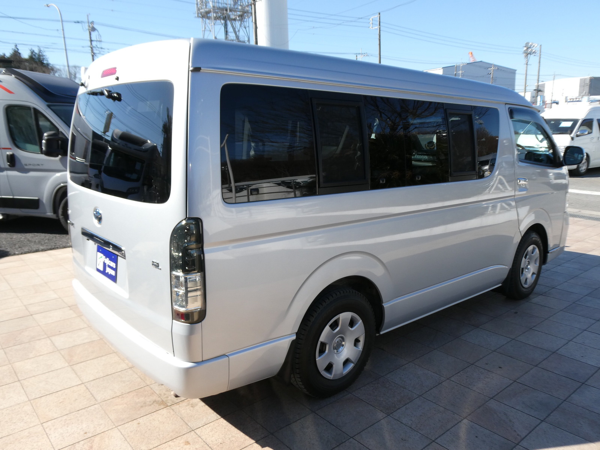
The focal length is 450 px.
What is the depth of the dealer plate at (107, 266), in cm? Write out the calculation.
Opposite edges: (97, 245), (116, 282)
Real size ≈ 23.9 cm
Size in the image = sqrt((116 - 97)^2 + (282 - 245)^2) = 42 px
Distance from the camera = focal length * real size / size in the image = 450 * 23.9 / 42 = 256.1 cm
